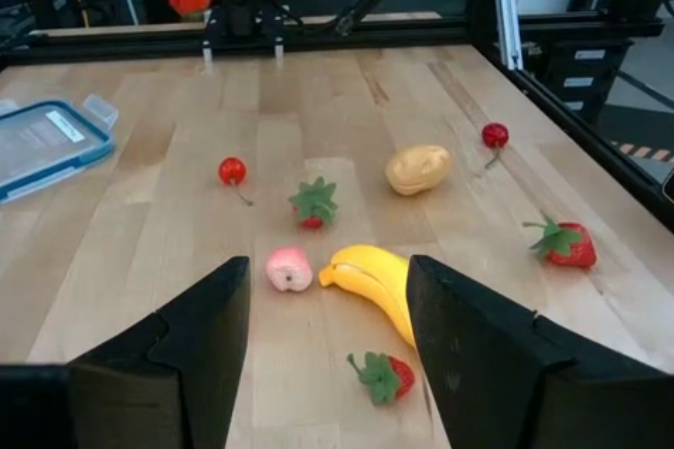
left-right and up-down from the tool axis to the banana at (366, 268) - 40mm to the right; 87mm down
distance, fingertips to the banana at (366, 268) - 193mm
